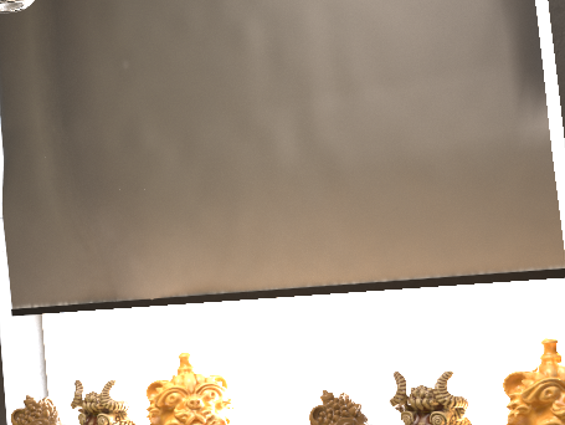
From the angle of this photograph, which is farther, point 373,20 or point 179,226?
point 179,226

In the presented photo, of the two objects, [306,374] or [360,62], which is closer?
[360,62]

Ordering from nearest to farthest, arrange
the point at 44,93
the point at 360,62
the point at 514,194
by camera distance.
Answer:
the point at 514,194
the point at 360,62
the point at 44,93

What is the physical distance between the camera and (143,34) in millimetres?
4085

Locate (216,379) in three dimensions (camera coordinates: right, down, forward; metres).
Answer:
(-0.20, 0.51, 3.35)

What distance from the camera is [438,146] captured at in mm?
3595

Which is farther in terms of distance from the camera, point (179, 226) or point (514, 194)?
point (179, 226)

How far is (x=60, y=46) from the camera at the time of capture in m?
4.25

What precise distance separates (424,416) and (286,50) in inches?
57.3

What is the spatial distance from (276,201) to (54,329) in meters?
1.36

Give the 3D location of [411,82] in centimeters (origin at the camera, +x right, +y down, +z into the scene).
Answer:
(42, -42, 364)

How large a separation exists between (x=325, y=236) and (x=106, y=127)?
982 millimetres

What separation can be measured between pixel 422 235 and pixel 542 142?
0.47 metres

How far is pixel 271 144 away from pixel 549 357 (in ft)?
4.51

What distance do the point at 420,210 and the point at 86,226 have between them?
4.42 ft

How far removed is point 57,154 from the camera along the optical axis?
4.29 meters

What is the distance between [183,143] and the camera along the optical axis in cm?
401

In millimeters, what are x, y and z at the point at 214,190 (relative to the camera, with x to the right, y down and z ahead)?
(-246, -79, 3951)

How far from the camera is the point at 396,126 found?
3660 millimetres

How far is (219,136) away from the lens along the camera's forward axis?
3953mm

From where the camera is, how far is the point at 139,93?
4.09 m

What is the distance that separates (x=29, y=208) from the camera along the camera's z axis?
14.2 feet

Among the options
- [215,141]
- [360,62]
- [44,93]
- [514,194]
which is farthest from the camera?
[44,93]
